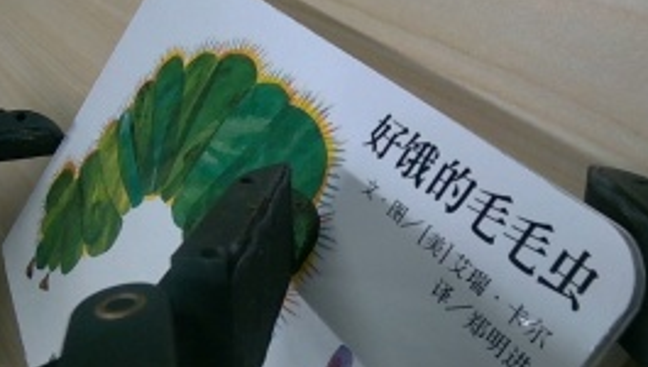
Question: How much more remote from the camera is the point at [177, 194] than the point at [487, 128] (inches)?
Answer: ~1.2 inches

Question: Now find how far the point at [47, 84] is from the cover @ [363, 240]. Report lengths in inches.
Answer: ~7.9 inches

Question: which one closer to camera, the cover @ [363, 240] or the point at [47, 84]?
Answer: the cover @ [363, 240]

Question: Now find how far the point at [495, 177] is from the point at [487, 128]. Report lengths in inches.
Answer: ~1.7 inches

Question: If I'm looking through this camera, how far away is the point at [301, 74] (inches)?
Answer: ~4.9 inches

Question: Please tell me the depth of the point at [512, 238] as seen from the camera. Report lengths in inches.
Answer: ~3.1 inches

Question: Depth estimate for the point at [321, 138], please. Report lengths in inches.
Answer: ~4.4 inches

Question: For the log: distance between the point at [512, 238] and the point at [301, 74] (inches)?
Answer: ~2.6 inches

